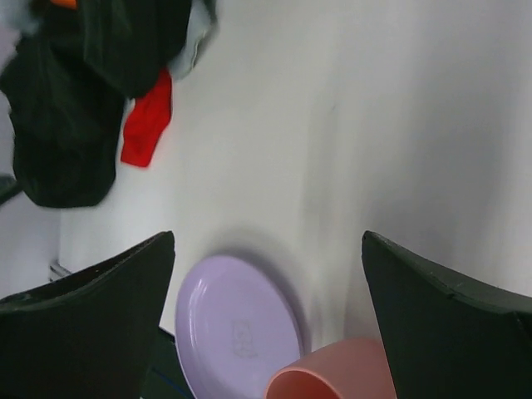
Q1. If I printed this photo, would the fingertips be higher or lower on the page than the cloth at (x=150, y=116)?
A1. lower

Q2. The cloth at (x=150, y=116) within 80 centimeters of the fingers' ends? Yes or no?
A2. yes

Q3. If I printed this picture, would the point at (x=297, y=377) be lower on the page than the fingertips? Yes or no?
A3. yes

